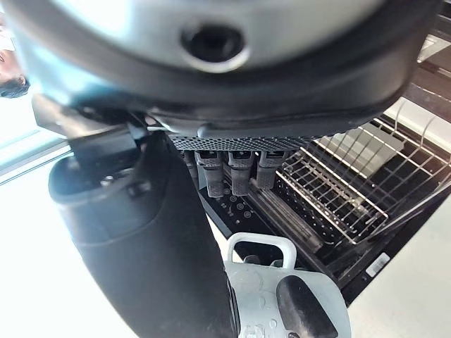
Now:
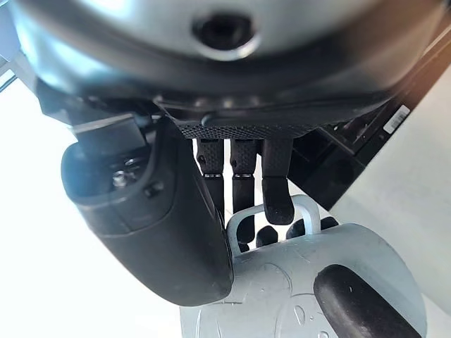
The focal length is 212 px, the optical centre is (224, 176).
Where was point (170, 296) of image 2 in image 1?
out of view
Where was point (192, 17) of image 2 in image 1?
moved
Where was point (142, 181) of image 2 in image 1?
moved
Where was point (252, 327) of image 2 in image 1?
out of view
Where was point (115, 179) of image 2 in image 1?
moved
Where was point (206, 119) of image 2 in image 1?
on the gripper
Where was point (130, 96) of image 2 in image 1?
on the gripper
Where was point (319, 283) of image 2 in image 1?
on the gripper
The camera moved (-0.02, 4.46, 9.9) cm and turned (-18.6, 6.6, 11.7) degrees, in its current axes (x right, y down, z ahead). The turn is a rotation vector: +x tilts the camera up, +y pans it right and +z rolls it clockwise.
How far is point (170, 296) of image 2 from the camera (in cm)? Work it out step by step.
Same point in image 1: out of view, so can't triangulate
Estimated depth ≈ 8.0 cm
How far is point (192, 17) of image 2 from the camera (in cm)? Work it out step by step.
Same point in image 1: it moved, so can't triangulate
Estimated depth ≈ 3.7 cm
